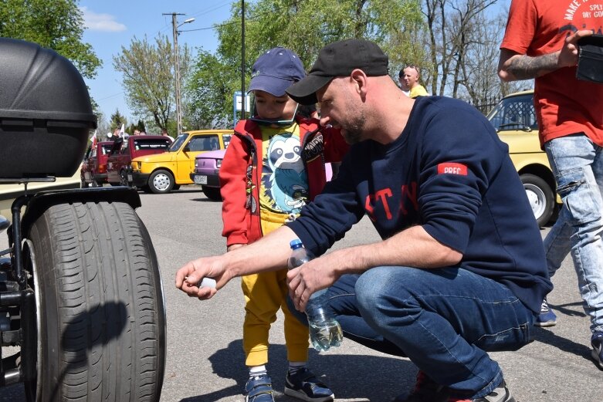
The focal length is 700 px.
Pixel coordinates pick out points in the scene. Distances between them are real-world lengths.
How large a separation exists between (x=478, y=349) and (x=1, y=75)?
5.96ft

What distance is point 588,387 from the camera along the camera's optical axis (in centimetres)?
315

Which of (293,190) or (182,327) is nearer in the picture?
(293,190)

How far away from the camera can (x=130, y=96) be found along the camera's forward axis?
197 feet

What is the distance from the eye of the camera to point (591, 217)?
350cm

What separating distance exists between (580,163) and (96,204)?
95.8 inches

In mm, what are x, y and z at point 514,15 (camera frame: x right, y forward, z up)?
(1141, 3742, 992)

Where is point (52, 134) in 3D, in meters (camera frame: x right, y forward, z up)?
(-0.78, 2.20, 0.21)

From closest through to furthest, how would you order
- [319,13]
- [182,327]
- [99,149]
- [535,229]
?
[535,229] < [182,327] < [99,149] < [319,13]

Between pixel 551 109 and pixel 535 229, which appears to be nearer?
pixel 535 229

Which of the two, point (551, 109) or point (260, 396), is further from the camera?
point (551, 109)

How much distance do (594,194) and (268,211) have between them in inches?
65.3

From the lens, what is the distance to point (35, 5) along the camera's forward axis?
39281mm

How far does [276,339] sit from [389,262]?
6.14 ft

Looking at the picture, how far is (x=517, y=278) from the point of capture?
2.47m

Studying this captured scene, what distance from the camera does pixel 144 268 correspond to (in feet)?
7.15

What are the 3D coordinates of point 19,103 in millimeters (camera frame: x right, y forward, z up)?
(-851, 2109, 296)

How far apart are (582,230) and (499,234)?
4.28 ft

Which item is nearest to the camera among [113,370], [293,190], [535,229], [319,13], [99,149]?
[113,370]

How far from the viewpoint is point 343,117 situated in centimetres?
258

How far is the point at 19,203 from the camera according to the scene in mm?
2254

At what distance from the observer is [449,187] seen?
226cm

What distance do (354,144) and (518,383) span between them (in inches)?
55.5
